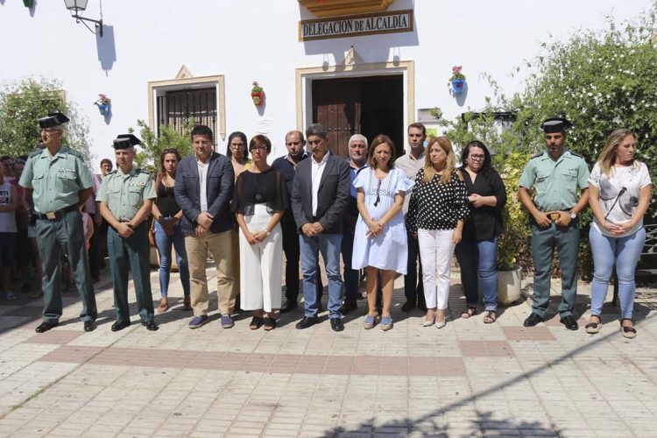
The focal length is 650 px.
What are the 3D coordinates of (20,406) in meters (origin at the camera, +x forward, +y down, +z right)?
(4.29, 1.25, -2.04)

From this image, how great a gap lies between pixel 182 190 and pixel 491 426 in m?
3.54

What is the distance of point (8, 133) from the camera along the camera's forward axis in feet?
39.0

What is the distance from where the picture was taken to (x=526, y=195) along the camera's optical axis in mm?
6023

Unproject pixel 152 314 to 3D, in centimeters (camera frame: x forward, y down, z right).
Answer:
(626, 92, -170)

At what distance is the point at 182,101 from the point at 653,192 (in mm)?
7936

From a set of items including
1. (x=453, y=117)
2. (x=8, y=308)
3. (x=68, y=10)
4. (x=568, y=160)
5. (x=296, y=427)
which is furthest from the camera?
(x=68, y=10)

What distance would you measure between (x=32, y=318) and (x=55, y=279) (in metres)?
0.76

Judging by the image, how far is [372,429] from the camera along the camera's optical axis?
3842 mm

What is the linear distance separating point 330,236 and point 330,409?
6.95 feet

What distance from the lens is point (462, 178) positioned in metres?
6.07

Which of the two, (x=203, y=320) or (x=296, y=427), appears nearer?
(x=296, y=427)

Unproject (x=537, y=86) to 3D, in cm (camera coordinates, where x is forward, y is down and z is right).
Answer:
(881, -181, 285)

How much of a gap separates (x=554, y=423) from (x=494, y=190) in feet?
8.98

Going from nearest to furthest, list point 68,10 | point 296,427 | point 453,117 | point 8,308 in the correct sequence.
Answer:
1. point 296,427
2. point 8,308
3. point 453,117
4. point 68,10

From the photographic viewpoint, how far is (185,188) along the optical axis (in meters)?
6.05

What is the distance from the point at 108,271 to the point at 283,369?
17.1 ft

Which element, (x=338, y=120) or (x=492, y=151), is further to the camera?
(x=338, y=120)

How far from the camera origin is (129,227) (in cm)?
602

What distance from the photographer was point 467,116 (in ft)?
24.9

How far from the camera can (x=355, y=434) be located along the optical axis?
3793 mm

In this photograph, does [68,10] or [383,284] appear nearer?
[383,284]

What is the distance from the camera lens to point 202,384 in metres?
4.65
